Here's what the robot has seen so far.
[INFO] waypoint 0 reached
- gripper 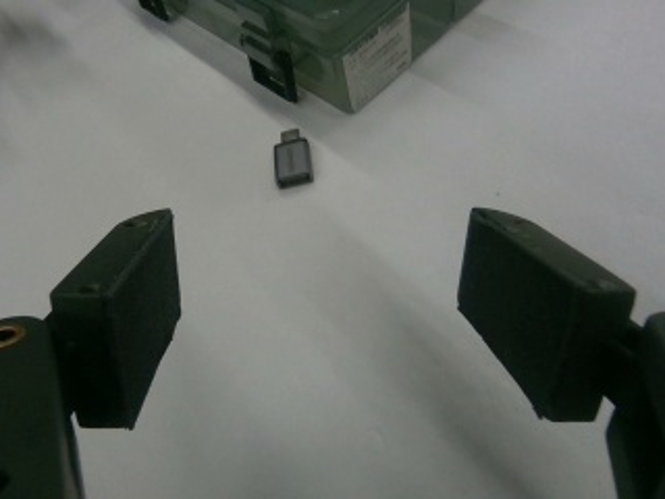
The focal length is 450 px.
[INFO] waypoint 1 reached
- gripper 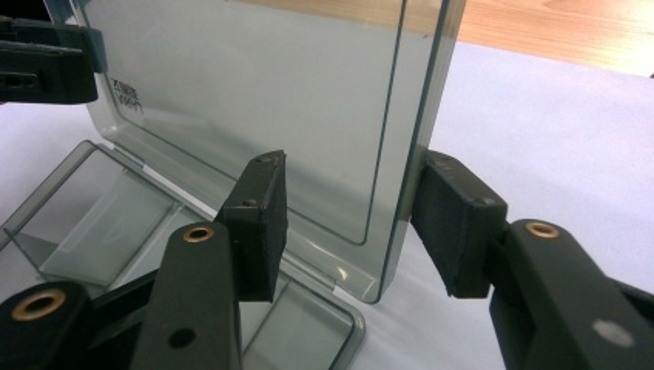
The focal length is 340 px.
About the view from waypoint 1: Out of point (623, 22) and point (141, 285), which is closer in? Point (141, 285).
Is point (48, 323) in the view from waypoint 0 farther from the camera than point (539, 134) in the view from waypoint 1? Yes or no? No.
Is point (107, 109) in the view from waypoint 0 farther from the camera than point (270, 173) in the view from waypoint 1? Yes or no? Yes.
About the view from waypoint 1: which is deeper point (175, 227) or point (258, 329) Point (175, 227).
